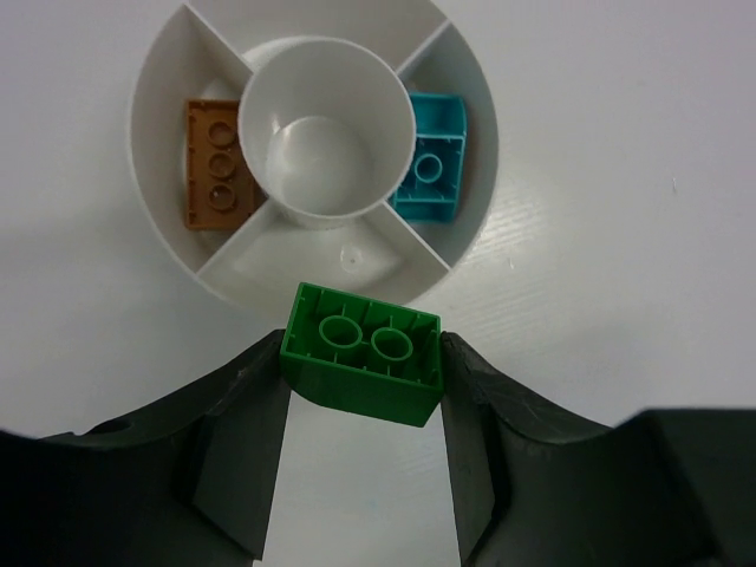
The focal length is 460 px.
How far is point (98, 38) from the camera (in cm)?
24.7
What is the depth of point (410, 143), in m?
0.16
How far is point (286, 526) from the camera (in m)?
0.29
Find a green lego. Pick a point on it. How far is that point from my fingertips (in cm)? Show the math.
Where the fingertips would meet: pixel (362, 340), depth ≈ 14.9 cm
Green lego: pixel (358, 354), depth ≈ 13.3 cm
Ahead = object depth − fingertip depth = 13.3 − 14.9 = -1.6 cm
Right of the fingertips ≈ -0.1 cm
Down from the fingertips ≈ 0.2 cm
Straight-line distance = √(ahead² + right² + down²) = √((-1.6)² + (-0.1)² + 0.2²) = 1.6 cm
